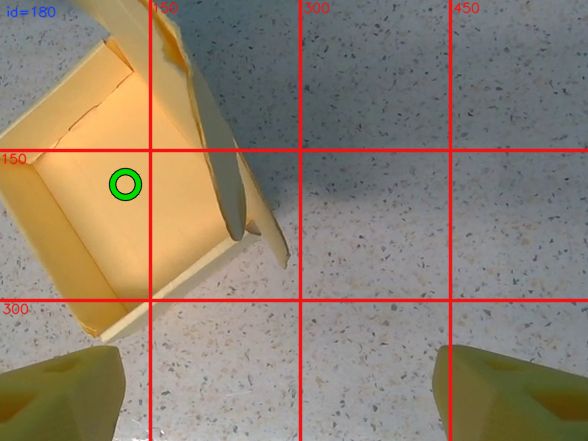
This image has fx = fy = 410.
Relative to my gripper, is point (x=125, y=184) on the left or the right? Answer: left
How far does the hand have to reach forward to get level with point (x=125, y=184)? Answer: 186 millimetres
